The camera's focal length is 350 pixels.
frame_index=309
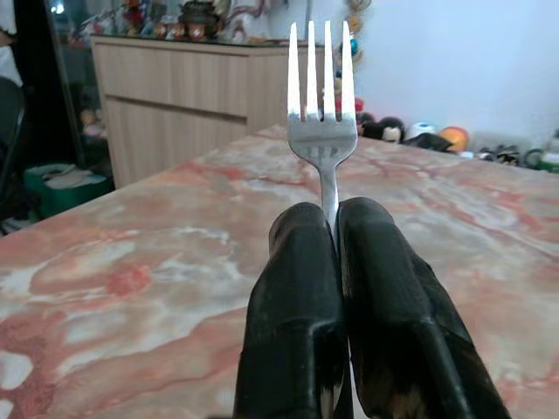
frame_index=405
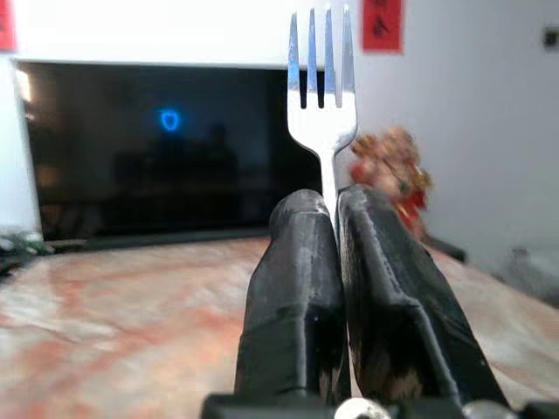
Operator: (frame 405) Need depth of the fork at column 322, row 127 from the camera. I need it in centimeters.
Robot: 11.5
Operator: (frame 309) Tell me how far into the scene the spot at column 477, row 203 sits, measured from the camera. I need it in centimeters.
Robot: 51.6
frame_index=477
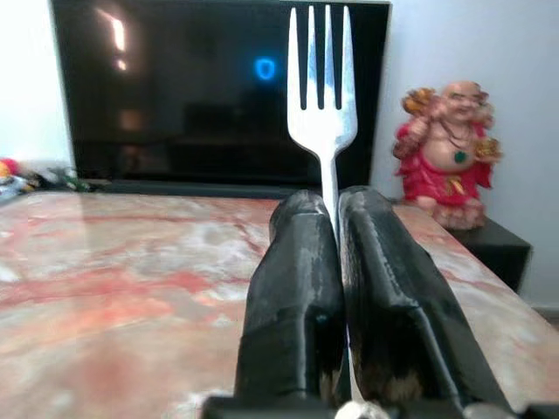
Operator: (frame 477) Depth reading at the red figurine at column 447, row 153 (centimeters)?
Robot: 107.5
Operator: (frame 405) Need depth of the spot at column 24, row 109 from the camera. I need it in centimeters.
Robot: 108.9
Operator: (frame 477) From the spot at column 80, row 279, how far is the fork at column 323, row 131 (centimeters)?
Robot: 42.8
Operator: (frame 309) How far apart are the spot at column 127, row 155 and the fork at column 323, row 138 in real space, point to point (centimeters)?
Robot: 121.3
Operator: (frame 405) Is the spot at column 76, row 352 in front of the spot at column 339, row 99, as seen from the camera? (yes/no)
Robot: no
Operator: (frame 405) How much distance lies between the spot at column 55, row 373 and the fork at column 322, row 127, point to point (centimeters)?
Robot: 43.2
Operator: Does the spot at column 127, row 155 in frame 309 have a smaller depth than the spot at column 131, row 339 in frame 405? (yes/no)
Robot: no
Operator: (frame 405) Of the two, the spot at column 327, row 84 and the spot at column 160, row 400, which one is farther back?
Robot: spot at column 160, row 400
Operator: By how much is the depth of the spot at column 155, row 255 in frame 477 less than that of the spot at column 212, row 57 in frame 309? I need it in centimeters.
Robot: 39.5
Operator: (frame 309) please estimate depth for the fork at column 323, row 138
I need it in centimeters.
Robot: 11.9
